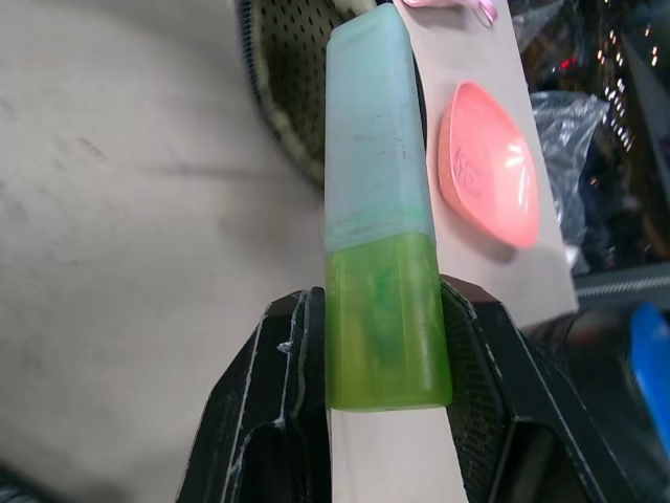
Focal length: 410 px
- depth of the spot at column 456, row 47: 0.481 m
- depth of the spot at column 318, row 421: 0.063 m
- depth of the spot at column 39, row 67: 0.185 m
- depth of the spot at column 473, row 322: 0.072 m
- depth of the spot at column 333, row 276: 0.093 m
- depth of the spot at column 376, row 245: 0.091 m
